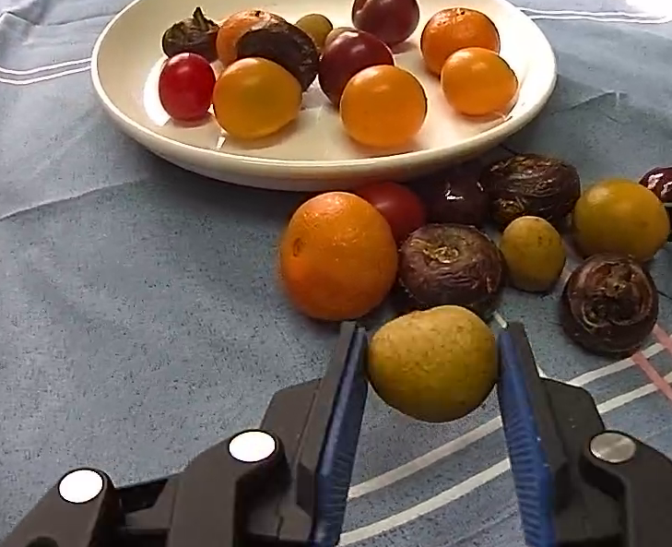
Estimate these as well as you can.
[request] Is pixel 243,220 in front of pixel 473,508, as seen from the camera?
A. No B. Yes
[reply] A.
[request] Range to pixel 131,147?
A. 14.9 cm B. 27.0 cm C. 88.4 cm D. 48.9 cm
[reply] B.
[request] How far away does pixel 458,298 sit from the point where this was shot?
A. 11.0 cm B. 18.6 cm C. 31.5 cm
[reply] B.
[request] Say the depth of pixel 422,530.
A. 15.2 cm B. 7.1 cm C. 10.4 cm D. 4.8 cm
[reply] A.
